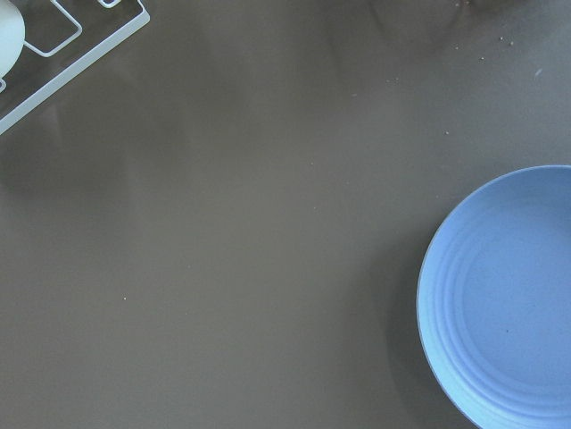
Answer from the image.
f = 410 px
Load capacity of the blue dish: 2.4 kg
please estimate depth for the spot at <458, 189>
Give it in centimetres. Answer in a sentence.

The camera is 36.2 centimeters from the spot at <458, 189>.

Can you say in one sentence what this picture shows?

A round blue dish sits on a plain dark grey surface, partly cut off at the right, with part of a white rack-like frame in the top left corner.

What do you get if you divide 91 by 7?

Dividing 91 by 7 gives 13.

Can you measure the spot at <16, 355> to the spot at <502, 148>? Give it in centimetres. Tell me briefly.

Close to 46.5 centimeters.

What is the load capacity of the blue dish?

The load capacity of the blue dish is 2.4 kg.

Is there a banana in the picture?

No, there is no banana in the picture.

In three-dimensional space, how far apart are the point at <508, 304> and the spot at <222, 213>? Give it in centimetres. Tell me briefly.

25.6 centimeters

